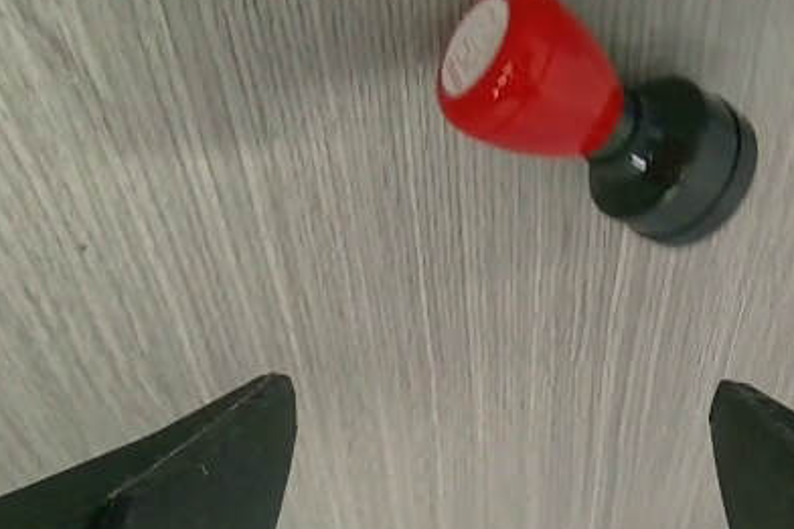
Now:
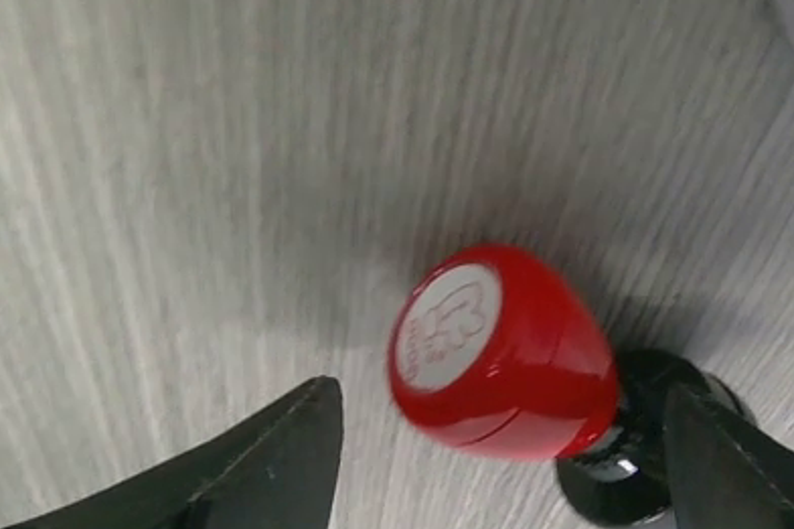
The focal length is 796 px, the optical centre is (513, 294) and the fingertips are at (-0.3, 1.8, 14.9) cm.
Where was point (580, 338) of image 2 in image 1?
[582, 44]
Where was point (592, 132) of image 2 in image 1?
out of view
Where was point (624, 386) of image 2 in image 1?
[626, 91]
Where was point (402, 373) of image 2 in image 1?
[445, 86]
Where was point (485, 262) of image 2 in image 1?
out of view
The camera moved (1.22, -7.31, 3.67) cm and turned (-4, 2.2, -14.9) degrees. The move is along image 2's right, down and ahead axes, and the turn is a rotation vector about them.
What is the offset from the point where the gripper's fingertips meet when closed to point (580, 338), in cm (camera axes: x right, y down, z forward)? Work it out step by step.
Same point in image 1: (582, 44)
Lens distortion: small
Without the rotation = (582, 44) rotated by (4, -2.2, 14.9) degrees = (623, 6)
Parallax in y = 6 - 338 = -332 px
Pixels from centre = 6 - 294 = -288 px
Depth = (focal length * move down - pixels from centre * move ahead) / parallax = (796 * (-7.31) - (-288) * 3.67) / (-332) = (-5818.76 - (-1056.96)) / (-332) = -4761.8 / (-332) = 14.3 cm
Right of the camera = (x - centre x) * depth / focal length = (580 - 513) * 14.3 / 796 = 1.2 cm
Down from the camera = (y - centre y) * depth / focal length = (338 - 294) * 14.3 / 796 = 0.8 cm
From the fingertips = (right, down, depth) - fingertips = (1.2, 0.8, 14.3) - (-0.3, 1.8, 14.9) = (1.5, -1.0, -0.6) cm
Between the fingers? maybe
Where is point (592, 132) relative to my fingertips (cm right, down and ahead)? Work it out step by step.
Same point in image 1: out of view, so can't triangulate
Depth by eye ≈ 13.1 cm
Right of the camera = (x - centre x) * depth / focal length = (592 - 513) * 13.1 / 796 = 1.3 cm
Down from the camera = (y - centre y) * depth / focal length = (132 - 294) * 13.1 / 796 = -2.7 cm
From the fingertips = (right, down, depth) - fingertips = (1.3, -2.7, 13.1) - (-0.3, 1.8, 14.9) = (1.6, -4.5, -1.8) cm
Between the fingers? no
